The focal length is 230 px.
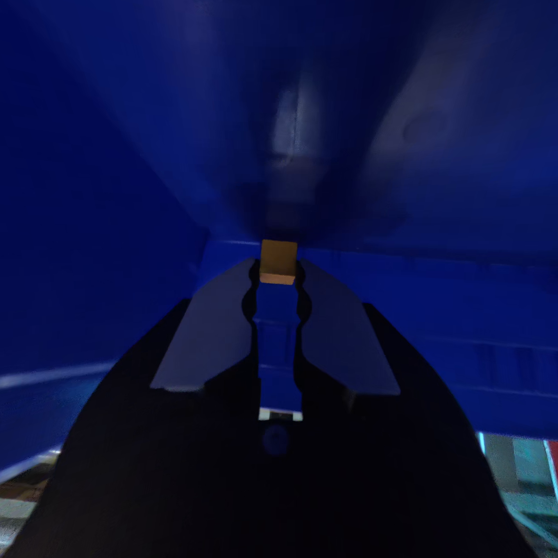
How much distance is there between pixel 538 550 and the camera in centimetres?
277.0

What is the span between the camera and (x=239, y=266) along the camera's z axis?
0.115 metres

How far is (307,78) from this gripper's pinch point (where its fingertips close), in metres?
0.096

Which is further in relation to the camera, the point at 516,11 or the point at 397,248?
the point at 397,248

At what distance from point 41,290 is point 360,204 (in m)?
0.109

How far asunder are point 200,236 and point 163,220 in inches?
1.52

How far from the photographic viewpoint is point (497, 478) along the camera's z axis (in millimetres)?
3507

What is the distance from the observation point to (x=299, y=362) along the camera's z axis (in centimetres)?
7.2

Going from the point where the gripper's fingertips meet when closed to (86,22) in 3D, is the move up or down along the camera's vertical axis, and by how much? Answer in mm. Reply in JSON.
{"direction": "up", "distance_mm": 43}

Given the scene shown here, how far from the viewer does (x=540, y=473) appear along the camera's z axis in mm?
3340

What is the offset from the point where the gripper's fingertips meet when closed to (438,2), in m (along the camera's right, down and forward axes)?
(0.029, -0.039, -0.103)

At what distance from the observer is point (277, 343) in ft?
0.467

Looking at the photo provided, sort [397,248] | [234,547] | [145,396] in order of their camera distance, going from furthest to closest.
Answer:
1. [397,248]
2. [145,396]
3. [234,547]

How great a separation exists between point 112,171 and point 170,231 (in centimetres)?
3.9

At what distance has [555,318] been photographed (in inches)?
5.67

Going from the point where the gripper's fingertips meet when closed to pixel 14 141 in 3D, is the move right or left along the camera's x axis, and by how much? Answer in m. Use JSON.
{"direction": "left", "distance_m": 0.052}

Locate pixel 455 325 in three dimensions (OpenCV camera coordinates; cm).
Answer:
(10.8, 2.9, 14.4)

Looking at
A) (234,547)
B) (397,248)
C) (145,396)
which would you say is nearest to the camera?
(234,547)

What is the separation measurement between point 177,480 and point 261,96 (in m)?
0.087

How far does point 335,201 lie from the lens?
0.100 metres

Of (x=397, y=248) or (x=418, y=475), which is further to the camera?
(x=397, y=248)

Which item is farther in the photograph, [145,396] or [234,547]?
[145,396]

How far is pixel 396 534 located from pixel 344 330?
0.049 m

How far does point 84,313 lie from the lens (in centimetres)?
7.0

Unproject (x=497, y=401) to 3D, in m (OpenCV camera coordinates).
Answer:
(0.128, 0.071, 0.137)

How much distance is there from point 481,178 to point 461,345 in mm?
106

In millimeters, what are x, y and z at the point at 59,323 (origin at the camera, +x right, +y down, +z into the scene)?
(-59, 12, 62)
